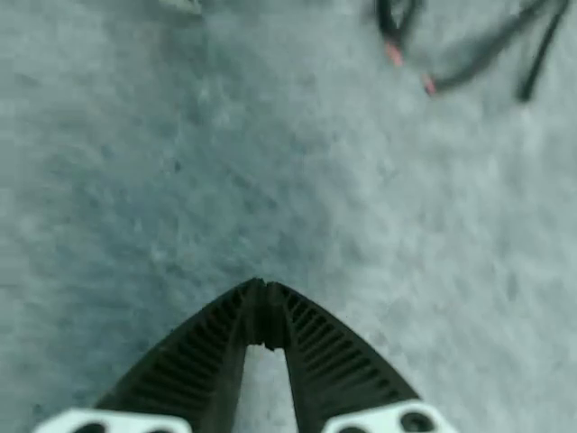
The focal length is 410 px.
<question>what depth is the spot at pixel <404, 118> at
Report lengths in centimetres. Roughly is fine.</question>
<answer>14</answer>
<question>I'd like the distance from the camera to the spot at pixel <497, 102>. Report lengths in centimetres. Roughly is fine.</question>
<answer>14</answer>
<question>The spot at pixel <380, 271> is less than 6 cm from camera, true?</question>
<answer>no</answer>
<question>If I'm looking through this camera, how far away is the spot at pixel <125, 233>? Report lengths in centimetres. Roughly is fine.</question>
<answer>12</answer>
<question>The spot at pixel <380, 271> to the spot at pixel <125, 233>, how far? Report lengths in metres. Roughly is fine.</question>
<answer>0.08</answer>
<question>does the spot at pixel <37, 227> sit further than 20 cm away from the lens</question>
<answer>no</answer>
